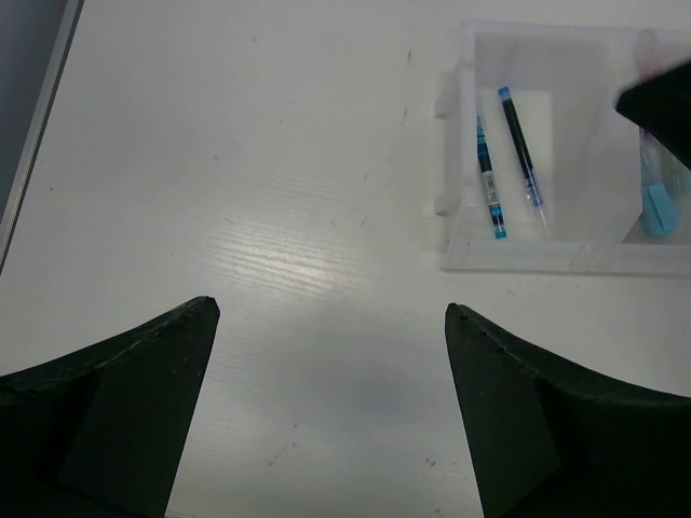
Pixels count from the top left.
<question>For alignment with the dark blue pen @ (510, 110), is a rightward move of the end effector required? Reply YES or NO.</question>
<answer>YES</answer>
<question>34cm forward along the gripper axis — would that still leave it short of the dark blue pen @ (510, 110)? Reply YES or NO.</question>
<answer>NO</answer>
